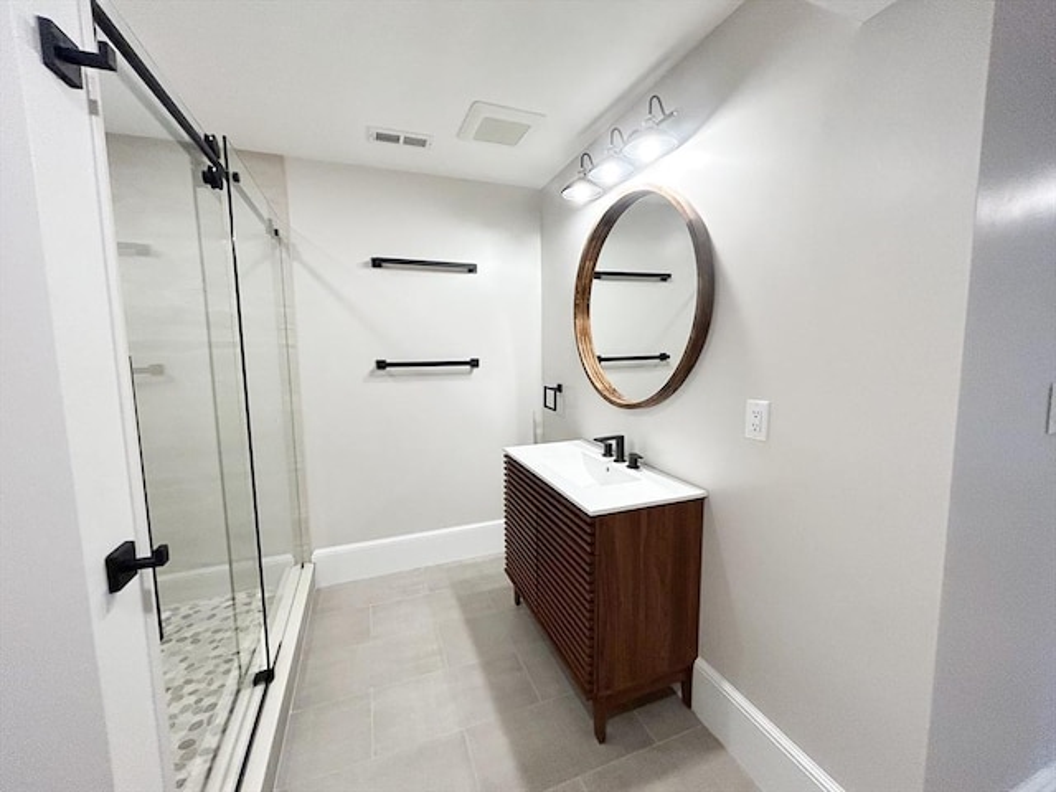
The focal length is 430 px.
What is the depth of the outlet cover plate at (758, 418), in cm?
130.7
